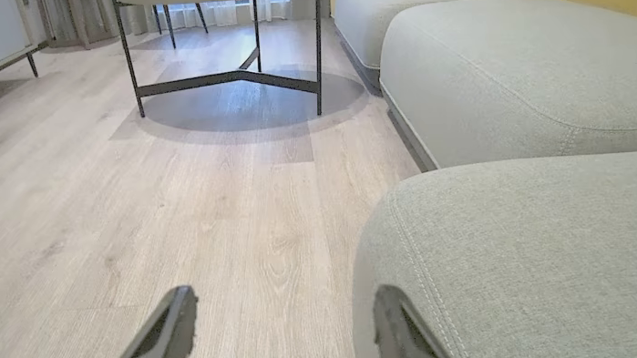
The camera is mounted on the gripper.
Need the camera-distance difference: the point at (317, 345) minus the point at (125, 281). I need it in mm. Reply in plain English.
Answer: About -162 mm.
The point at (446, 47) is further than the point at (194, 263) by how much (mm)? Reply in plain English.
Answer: Depth difference is 177 mm.
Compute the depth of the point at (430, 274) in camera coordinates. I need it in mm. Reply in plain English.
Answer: I'd estimate 381 mm.
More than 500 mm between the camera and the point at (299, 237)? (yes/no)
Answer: Yes.
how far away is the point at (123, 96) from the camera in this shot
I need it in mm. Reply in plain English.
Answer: It's about 2103 mm away.
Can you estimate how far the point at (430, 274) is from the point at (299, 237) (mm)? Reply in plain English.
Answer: About 659 mm, straight-line.
